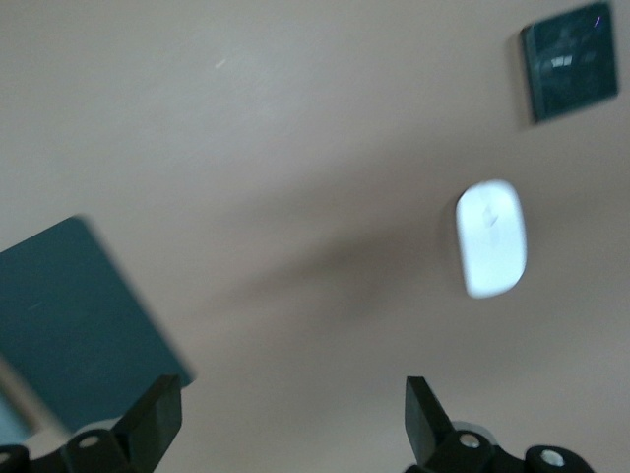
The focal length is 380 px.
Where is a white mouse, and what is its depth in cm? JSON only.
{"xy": [490, 224], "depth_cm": 36.0}
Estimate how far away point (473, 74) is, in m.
0.340
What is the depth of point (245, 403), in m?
0.422
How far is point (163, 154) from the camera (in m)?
0.345
